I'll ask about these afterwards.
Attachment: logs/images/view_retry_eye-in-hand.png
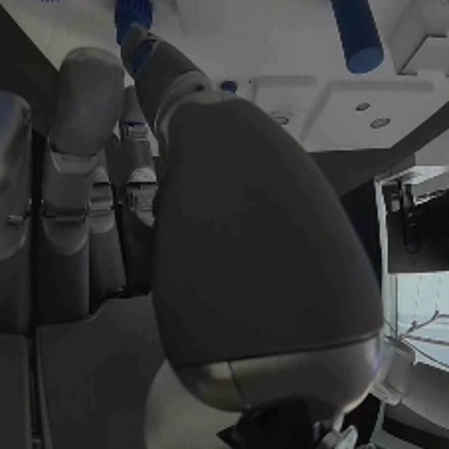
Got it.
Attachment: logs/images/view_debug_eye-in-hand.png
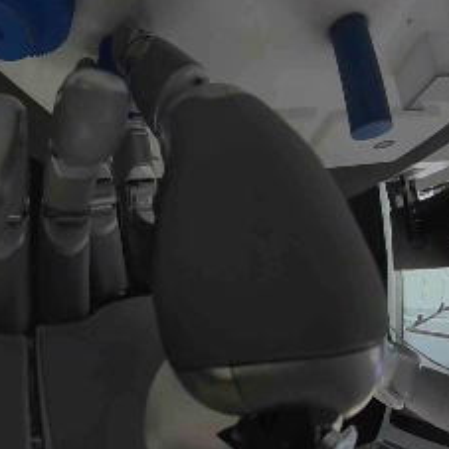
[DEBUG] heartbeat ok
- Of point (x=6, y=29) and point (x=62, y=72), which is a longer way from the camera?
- point (x=62, y=72)
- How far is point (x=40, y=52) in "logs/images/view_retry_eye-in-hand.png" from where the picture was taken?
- 14.5 centimetres
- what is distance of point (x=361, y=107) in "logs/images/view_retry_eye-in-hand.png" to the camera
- 23.0 centimetres
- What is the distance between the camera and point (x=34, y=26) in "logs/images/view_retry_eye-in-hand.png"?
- 11.9 centimetres
